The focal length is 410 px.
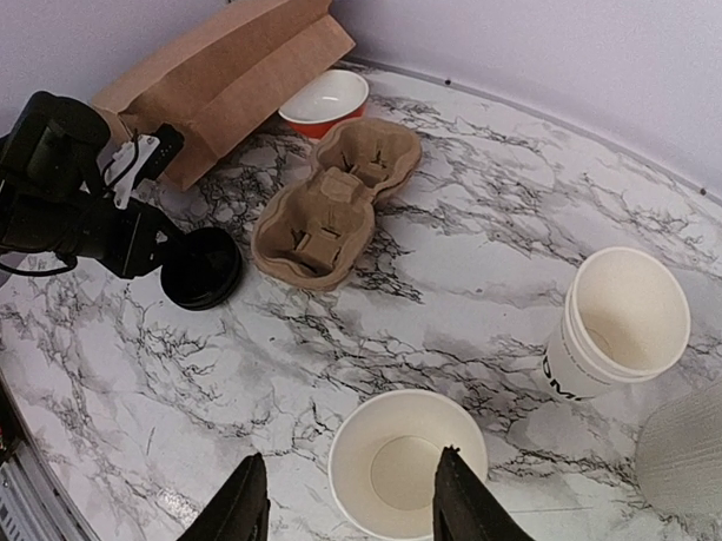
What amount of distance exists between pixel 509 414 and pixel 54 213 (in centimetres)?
39.7

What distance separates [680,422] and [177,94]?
53.7 cm

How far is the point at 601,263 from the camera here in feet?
0.787

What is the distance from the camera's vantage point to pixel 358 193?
0.382 m

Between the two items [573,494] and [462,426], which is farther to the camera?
[573,494]

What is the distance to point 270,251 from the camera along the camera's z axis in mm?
378

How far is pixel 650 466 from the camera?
24.6cm

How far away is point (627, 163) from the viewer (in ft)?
1.421

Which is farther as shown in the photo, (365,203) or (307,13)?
(307,13)

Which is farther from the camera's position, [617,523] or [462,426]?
[617,523]

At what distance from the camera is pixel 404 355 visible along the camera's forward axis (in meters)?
0.350

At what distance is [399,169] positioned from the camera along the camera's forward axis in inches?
15.42

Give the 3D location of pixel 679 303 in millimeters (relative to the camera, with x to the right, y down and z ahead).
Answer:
(210, 22, 211)

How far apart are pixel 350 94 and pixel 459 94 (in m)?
0.159

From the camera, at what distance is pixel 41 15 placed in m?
0.384

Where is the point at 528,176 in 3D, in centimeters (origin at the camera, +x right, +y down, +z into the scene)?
(19.5, -10.9, 43.8)

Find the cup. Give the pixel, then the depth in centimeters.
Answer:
[408, 477], 29.5 centimeters

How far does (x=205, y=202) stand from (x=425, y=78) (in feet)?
1.247

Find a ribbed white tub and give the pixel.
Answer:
[691, 449]
